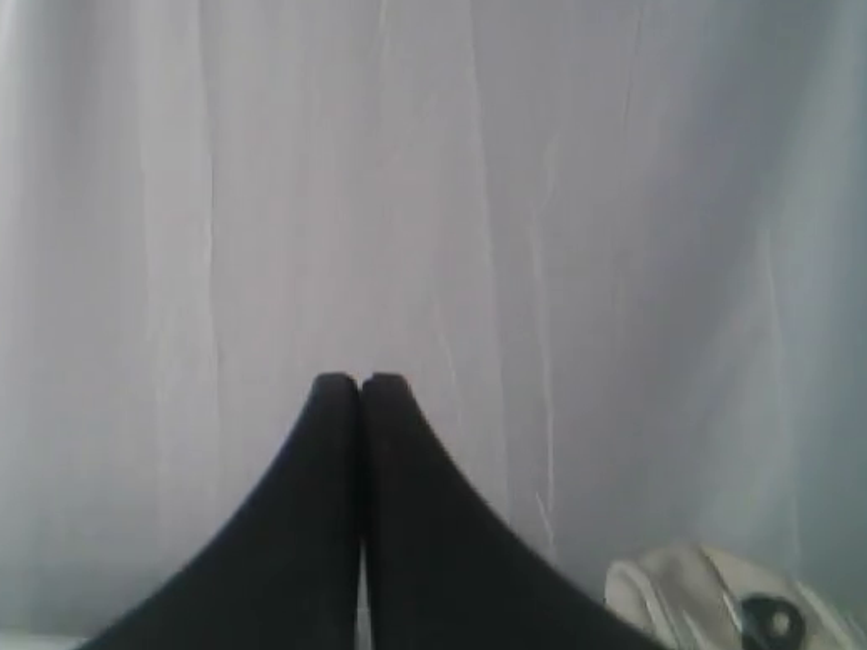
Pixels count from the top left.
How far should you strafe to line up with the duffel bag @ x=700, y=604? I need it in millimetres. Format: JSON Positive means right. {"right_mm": 175}
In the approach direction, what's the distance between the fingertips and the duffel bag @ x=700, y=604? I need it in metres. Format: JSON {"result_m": 0.219}
